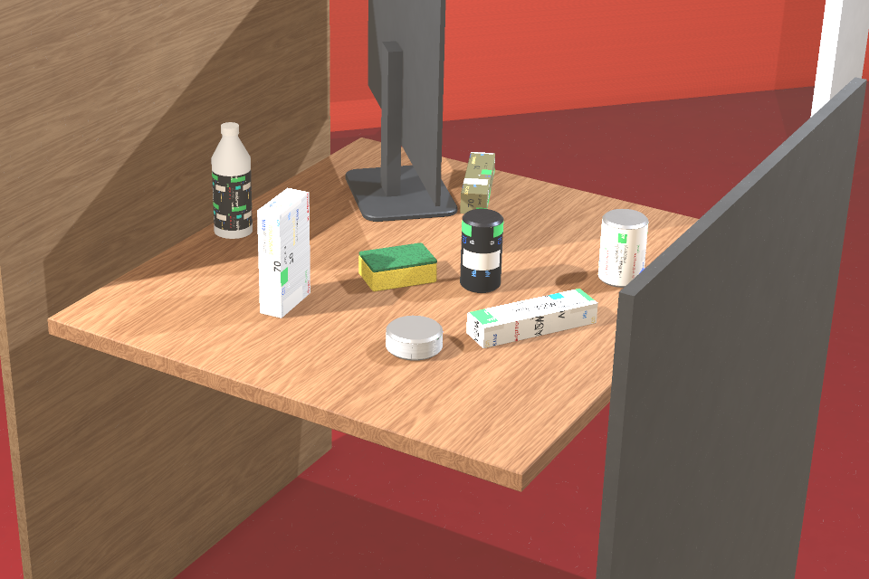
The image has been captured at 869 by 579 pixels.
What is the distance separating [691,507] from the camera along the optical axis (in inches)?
97.39

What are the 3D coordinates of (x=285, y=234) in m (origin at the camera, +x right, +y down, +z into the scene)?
(-0.226, -0.083, 2.576)

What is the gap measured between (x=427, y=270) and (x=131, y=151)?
1.760ft

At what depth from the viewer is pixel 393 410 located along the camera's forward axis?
2385mm

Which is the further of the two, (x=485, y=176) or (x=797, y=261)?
(x=485, y=176)

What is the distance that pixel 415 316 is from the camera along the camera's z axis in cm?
256.4

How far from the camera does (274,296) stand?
261.0 centimetres

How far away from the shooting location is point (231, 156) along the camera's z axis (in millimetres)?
2816

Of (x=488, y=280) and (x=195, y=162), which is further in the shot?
(x=195, y=162)

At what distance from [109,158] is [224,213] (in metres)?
0.21

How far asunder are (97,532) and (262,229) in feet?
2.47

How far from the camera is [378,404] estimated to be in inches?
94.37

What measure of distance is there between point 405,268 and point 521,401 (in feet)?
1.29

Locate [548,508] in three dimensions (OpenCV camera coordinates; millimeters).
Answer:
(234, 451, 3493)

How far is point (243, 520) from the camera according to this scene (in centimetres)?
342.8

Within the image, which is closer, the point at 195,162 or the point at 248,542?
the point at 195,162

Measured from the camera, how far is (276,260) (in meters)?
2.58
